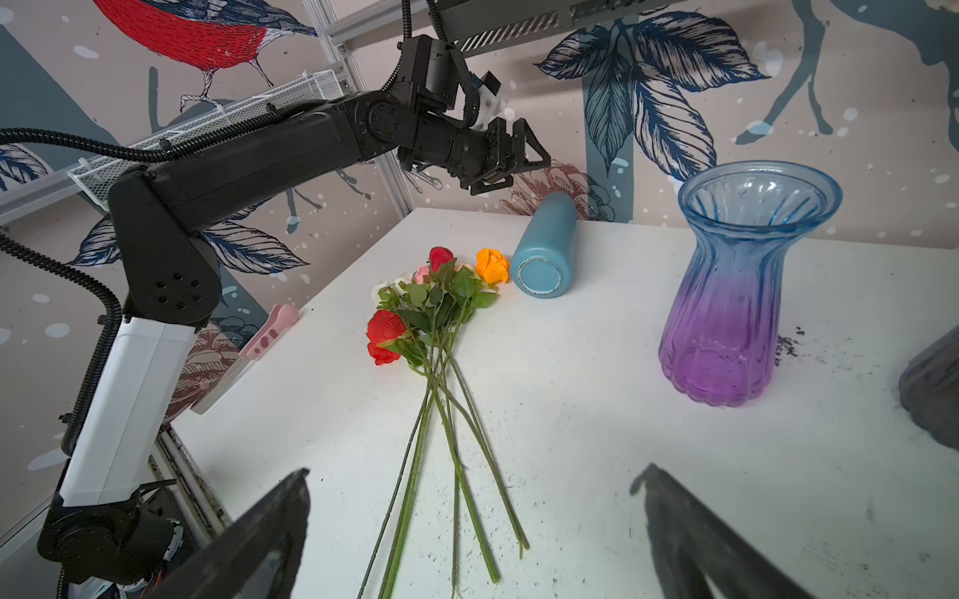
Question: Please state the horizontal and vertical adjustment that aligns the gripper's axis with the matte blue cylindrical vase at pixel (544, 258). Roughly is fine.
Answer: 11 centimetres to the right / 10 centimetres down

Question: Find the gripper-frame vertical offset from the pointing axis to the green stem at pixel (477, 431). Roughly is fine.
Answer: 25 centimetres down

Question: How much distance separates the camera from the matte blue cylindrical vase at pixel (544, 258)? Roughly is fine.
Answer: 51 centimetres

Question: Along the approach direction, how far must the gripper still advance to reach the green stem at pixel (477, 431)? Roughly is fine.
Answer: 25 centimetres

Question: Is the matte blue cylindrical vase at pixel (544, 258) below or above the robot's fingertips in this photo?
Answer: above

